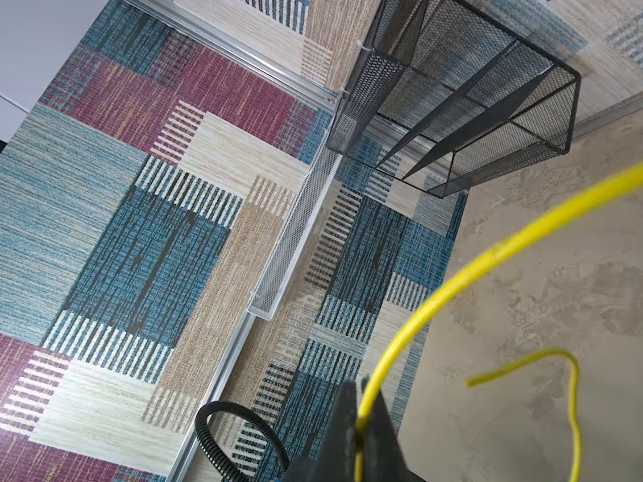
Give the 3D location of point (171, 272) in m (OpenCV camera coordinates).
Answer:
(-0.311, 0.060, 0.688)

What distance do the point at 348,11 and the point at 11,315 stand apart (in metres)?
0.802

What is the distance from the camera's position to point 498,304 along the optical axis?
19.59 inches

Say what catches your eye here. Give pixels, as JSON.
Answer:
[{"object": "thin yellow cable", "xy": [514, 242]}]

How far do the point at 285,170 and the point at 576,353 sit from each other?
636 millimetres

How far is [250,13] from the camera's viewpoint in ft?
2.001

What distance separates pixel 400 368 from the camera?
0.743m

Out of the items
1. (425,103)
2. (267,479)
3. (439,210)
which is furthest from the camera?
(439,210)

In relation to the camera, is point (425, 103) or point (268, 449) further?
point (268, 449)

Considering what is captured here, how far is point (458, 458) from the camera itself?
1.529 feet

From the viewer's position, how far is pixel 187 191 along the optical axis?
70.5cm

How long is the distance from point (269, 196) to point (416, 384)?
51.8 cm

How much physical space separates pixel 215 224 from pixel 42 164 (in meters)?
0.335

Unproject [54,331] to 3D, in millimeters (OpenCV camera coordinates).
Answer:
(-499, 159, 650)

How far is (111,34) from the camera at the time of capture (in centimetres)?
70.6

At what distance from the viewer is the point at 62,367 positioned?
0.648 m

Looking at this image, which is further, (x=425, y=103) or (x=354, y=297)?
(x=354, y=297)

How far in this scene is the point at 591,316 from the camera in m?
0.337
